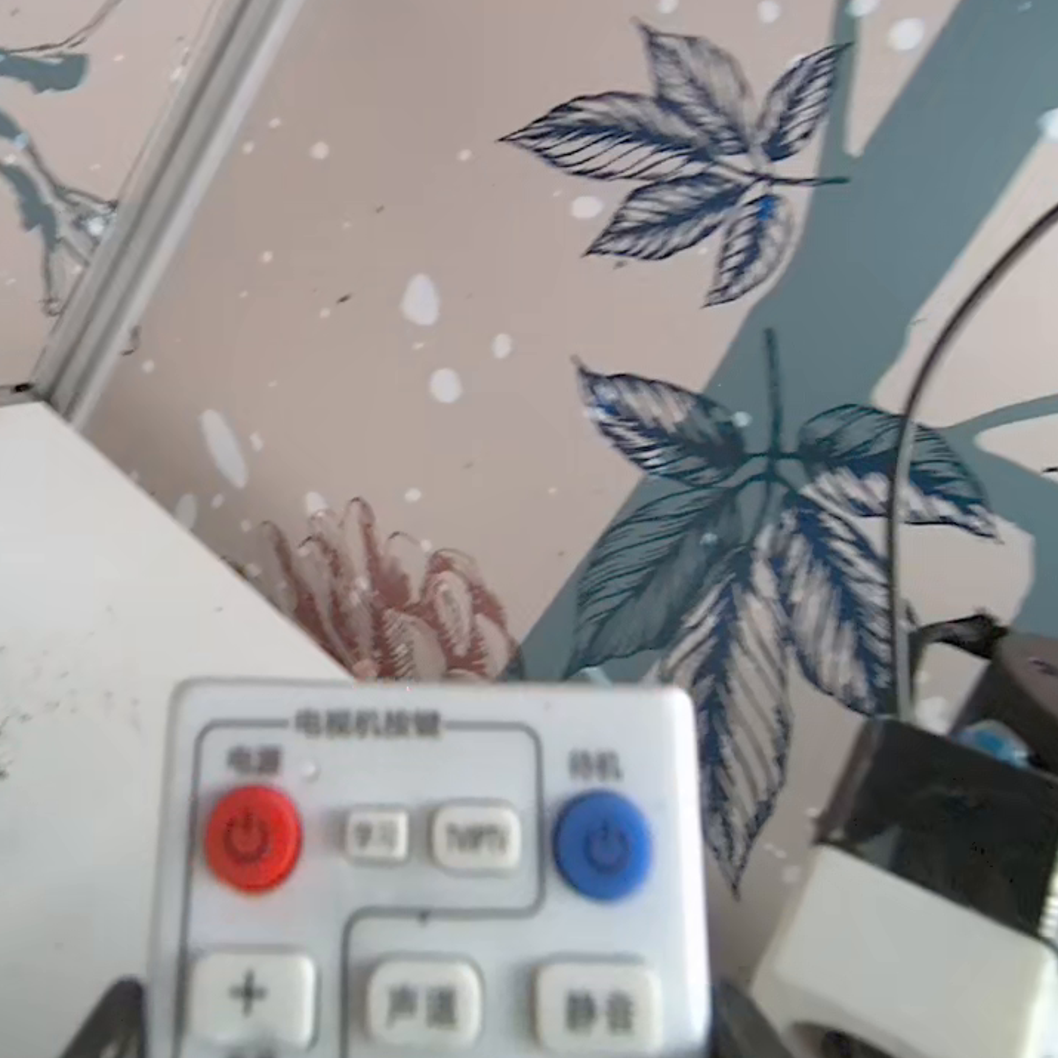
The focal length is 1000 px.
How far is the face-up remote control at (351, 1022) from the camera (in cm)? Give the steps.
Real size ≈ 4.8 cm
Edge pixels: (148, 1022), (709, 1022)
Apparent size = 709 - 148 = 561 px
Distance = focal length · real size / apparent size = 1000 · 4.8 / 561 = 8.6 cm
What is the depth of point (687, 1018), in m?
0.09
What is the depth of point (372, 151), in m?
0.74
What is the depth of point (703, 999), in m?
0.09
